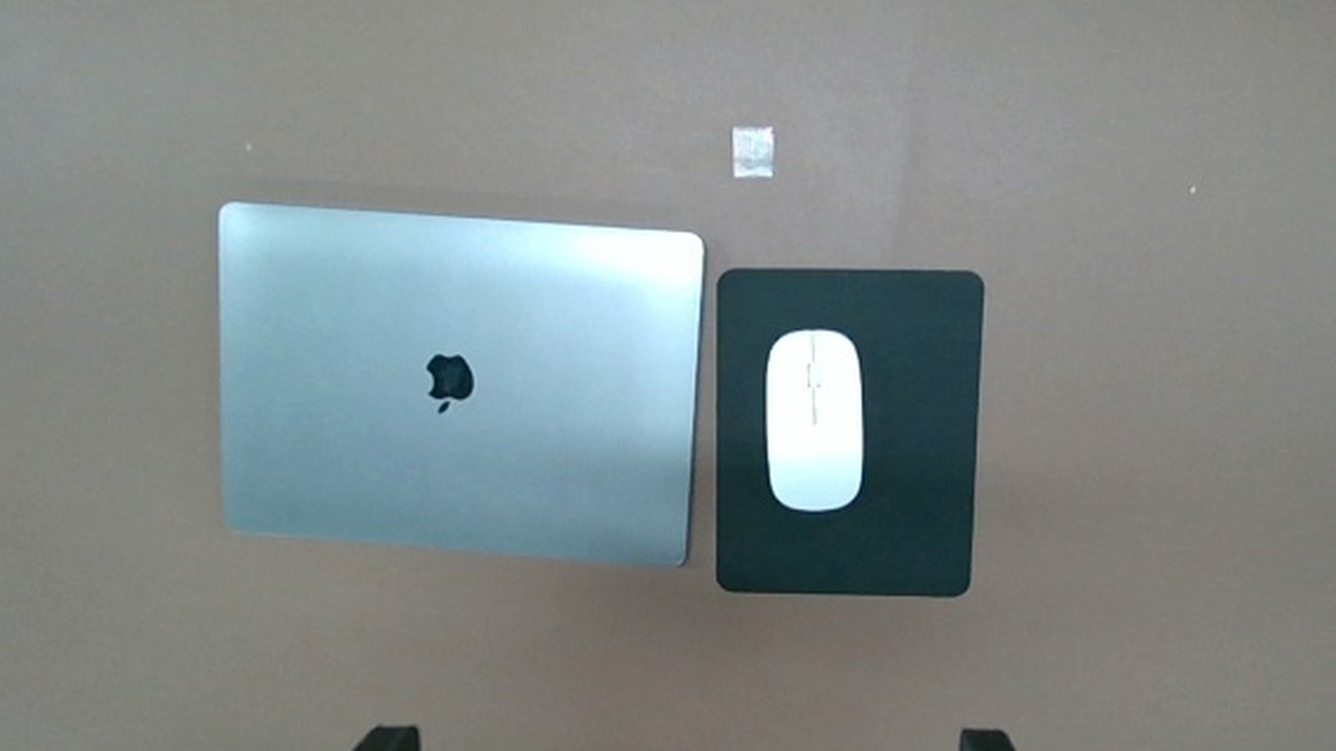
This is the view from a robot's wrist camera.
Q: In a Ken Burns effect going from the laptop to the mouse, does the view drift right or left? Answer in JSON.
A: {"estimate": "right"}
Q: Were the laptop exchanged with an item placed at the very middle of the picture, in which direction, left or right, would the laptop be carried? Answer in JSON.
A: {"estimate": "right"}
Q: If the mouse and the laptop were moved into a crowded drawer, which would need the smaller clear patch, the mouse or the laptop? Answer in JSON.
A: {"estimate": "the mouse"}
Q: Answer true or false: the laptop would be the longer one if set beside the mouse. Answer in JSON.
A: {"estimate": "true"}
